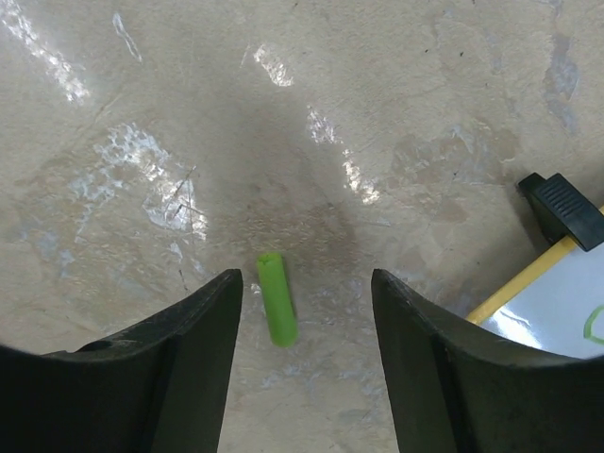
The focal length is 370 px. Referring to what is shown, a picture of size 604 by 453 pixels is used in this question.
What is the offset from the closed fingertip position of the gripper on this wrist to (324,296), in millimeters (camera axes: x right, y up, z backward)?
(8, -13, -27)

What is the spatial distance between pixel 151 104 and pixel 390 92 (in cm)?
9.6

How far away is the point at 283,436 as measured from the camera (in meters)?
0.199

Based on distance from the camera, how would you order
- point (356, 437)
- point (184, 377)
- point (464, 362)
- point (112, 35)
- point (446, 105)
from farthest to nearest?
point (356, 437)
point (446, 105)
point (112, 35)
point (184, 377)
point (464, 362)

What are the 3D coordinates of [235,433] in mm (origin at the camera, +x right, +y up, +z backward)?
(-39, -107, -196)

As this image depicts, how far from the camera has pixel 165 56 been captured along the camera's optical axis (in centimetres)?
13.9

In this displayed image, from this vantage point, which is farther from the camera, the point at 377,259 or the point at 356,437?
the point at 356,437

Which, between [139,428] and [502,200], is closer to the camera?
[139,428]

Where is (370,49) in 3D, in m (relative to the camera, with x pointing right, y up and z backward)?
(0.024, 0.073, -0.146)

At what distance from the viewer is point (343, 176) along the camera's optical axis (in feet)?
0.526

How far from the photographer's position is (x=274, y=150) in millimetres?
154

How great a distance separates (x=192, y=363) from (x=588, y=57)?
0.193 metres

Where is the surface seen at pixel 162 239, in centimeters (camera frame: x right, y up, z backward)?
(-6.4, -0.3, -16.0)

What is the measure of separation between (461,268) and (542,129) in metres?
0.072

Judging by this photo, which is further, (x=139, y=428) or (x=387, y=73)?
(x=387, y=73)

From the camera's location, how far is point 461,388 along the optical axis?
0.062 meters

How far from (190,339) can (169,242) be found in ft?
0.280

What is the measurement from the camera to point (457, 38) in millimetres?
148

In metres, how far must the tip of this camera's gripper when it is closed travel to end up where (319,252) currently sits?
0.023

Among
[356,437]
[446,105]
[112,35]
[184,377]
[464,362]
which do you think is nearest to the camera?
[464,362]

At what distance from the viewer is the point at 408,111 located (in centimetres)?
15.5

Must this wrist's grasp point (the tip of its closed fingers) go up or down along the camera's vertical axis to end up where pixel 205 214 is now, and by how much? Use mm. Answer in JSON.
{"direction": "up", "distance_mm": 25}

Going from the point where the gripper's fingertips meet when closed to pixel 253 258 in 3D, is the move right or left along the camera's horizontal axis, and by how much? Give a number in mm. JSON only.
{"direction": "left", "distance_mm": 24}

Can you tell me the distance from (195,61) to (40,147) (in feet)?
0.231

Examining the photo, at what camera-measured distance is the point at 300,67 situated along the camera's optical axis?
5.73 inches

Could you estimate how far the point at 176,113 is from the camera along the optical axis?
14.6 centimetres

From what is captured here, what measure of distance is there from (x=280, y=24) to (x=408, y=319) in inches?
4.61
